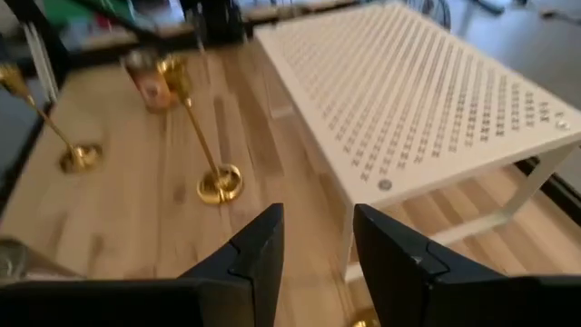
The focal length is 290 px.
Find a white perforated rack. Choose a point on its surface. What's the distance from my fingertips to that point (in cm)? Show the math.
Where the fingertips would meet: at (324, 213), depth ~ 10.9 cm
White perforated rack: at (422, 116), depth ~ 26.7 cm
Forward = object depth - fingertip depth = 26.7 - 10.9 = 15.8 cm
Right of the fingertips ~ 10.5 cm
Down from the fingertips ~ -6.1 cm
Total distance = sqrt(forward**2 + right**2 + down**2) = sqrt(15.8**2 + 10.5**2 + (-6.1)**2) = 19.9 cm
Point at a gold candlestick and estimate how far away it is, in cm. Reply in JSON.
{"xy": [79, 160], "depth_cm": 46.6}
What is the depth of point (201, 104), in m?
0.563
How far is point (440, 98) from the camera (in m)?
0.284
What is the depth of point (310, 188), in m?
0.415
